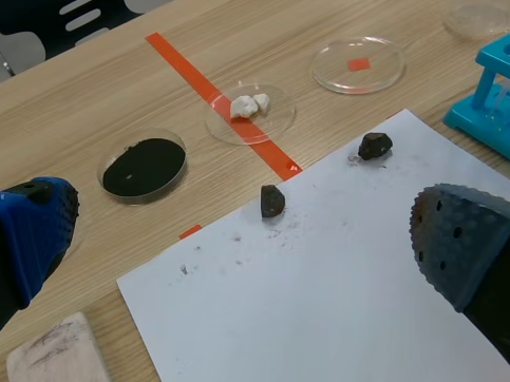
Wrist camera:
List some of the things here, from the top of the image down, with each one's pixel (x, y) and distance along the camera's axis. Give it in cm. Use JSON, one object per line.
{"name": "petri dish", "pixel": [356, 64], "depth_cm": 42.3}
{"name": "white chunk", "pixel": [262, 101], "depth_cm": 40.3}
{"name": "white chunk", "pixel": [245, 106], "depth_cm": 40.1}
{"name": "petri dish", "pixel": [281, 114], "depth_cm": 40.2}
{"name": "dark rock", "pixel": [373, 145], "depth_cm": 33.4}
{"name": "orange tape strip", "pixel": [272, 155], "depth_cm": 37.2}
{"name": "petri dish", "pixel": [146, 166], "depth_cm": 39.4}
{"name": "black powder", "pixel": [147, 166], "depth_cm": 39.4}
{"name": "dark rock", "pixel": [272, 201], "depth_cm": 32.0}

